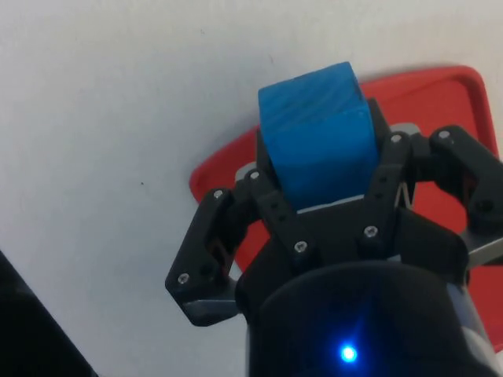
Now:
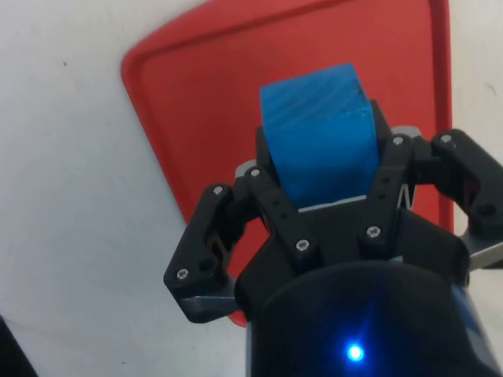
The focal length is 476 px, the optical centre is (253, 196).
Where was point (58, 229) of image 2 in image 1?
[148, 312]
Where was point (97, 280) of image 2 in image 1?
[185, 351]
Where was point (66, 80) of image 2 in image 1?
[143, 194]
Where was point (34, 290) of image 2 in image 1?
[132, 364]
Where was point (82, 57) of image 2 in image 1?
[155, 175]
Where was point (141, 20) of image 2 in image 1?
[202, 141]
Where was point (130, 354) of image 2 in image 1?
out of view
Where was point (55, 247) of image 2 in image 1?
[146, 327]
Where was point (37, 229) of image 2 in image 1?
[130, 314]
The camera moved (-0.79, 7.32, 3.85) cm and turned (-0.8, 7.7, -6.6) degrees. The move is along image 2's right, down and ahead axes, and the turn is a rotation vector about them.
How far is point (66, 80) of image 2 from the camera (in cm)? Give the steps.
Match in image 1: (143, 194)
Lens distortion: small
With the camera's turn undone = (143, 194) rotated by (0.8, -7.7, 6.6) degrees = (75, 170)
Parallax in y = 170 - 80 = 90 px
Pixels from centre = 170 - 196 = -26 px
Depth = (focal length · move down - pixels from centre · move ahead) / parallax = (476 · 7.32 - (-26) · 3.85) / 90 = (3484.32 - (-100.1)) / 90 = 3584.42 / 90 = 39.8 cm
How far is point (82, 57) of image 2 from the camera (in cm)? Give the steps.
Match in image 1: (155, 175)
Lens distortion: small
With the camera's turn undone = (155, 175) rotated by (0.8, -7.7, 6.6) degrees = (90, 152)
Parallax in y = 152 - 57 = 95 px
Pixels from centre = 152 - 196 = -44 px
Depth = (focal length · move down - pixels from centre · move ahead) / parallax = (476 · 7.32 - (-44) · 3.85) / 95 = (3484.32 - (-169.4)) / 95 = 3653.72 / 95 = 38.5 cm
